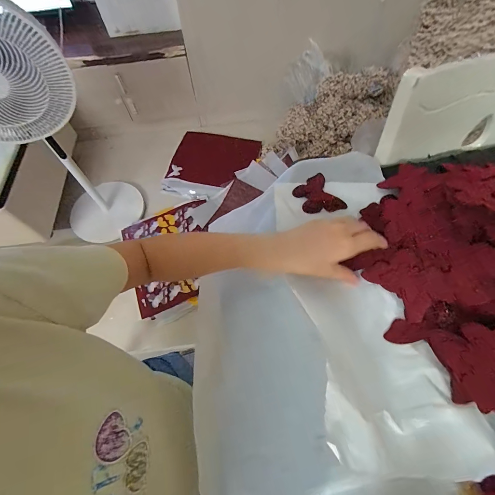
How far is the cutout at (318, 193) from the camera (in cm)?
46.9
